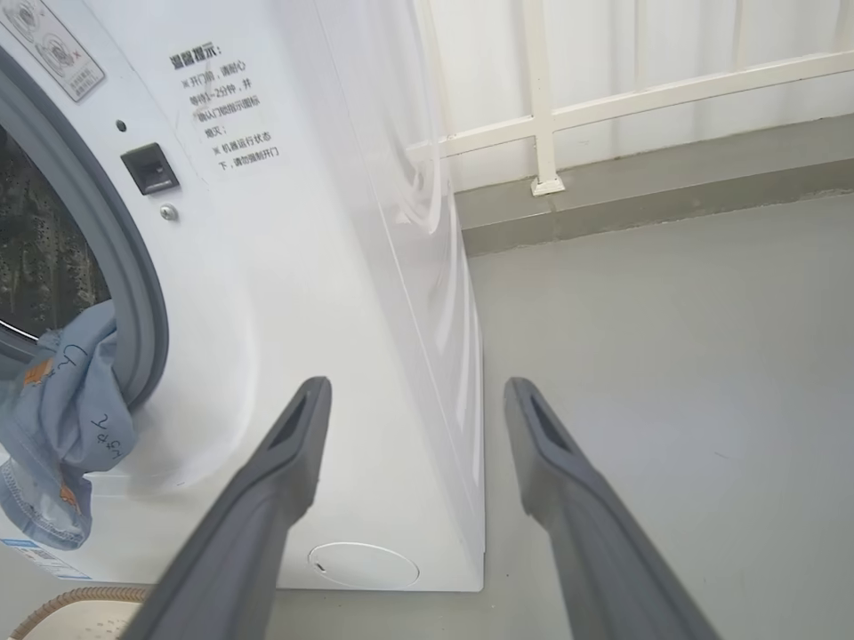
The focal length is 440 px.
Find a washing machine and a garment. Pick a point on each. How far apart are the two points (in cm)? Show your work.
Washing machine: at (204, 132), depth: about 17.1 cm
Garment: at (61, 416), depth: about 28.6 cm
Difference across the image: about 20.8 cm
Depth difference = 28.6 - 17.1 = 11.5 cm
Straight-line distance = sqrt(difference across the image^2 + depth difference^2) = sqrt(20.8^2 + 11.5^2) = 23.8 cm
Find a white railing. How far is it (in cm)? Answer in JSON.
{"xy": [551, 118], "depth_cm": 82.1}
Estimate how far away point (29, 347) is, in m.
0.39
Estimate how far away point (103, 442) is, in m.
0.29
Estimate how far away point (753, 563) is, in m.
0.37
